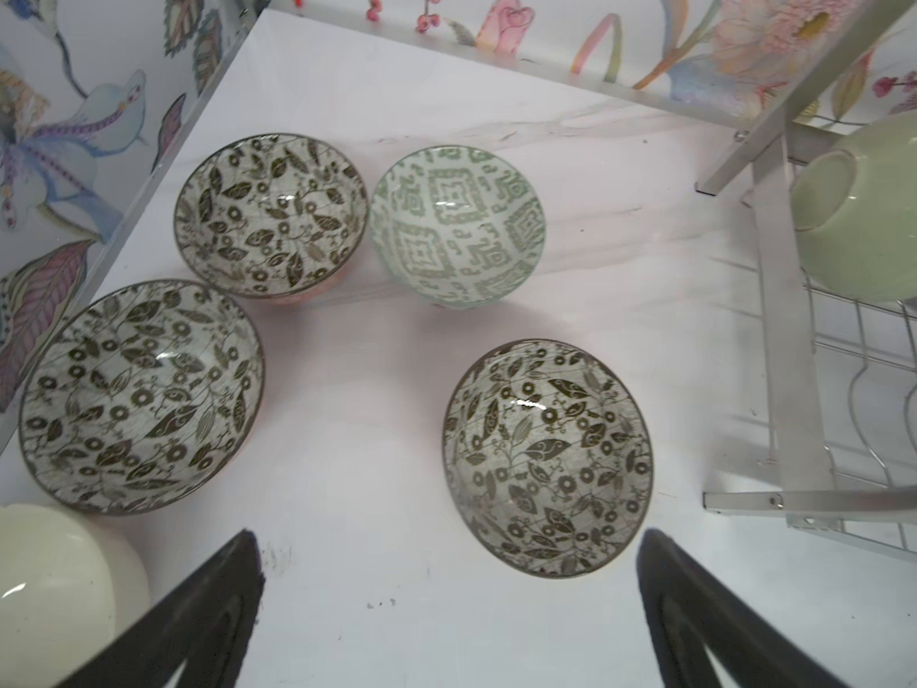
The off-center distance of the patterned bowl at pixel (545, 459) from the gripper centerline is 6cm to the right.
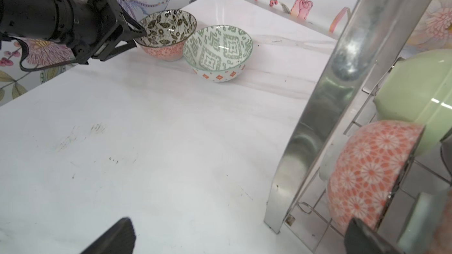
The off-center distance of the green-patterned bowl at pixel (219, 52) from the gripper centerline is 3cm to the left.
